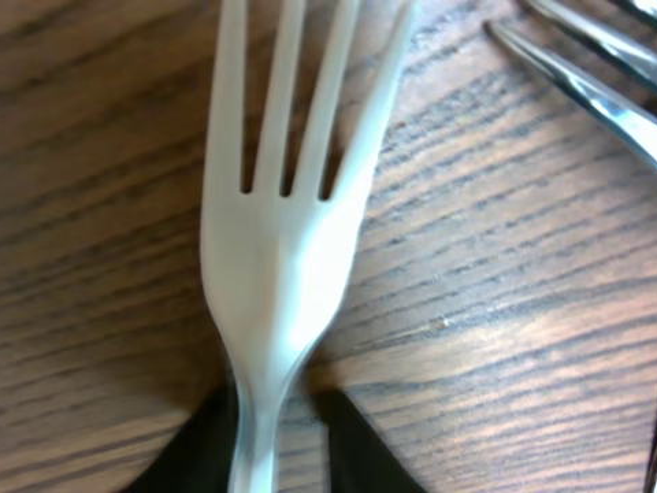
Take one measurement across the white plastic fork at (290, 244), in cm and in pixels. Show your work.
Actual span ≈ 2.7 cm
Edge pixels: (201, 234), (353, 251)
Span in the image = √((353 - 201)² + (251 - 234)²) = 153 px
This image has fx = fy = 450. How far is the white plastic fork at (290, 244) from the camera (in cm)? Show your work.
Distance from the camera = focal length · actual span / span in the image = 450 · 2.7 / 153 = 7.9 cm
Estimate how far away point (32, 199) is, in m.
0.076
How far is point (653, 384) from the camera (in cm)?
9.7
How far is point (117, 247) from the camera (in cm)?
8.0
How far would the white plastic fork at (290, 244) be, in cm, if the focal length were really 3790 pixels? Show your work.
Distance from the camera = focal length · actual span / span in the image = 3790 · 2.7 / 153 = 66.9 cm
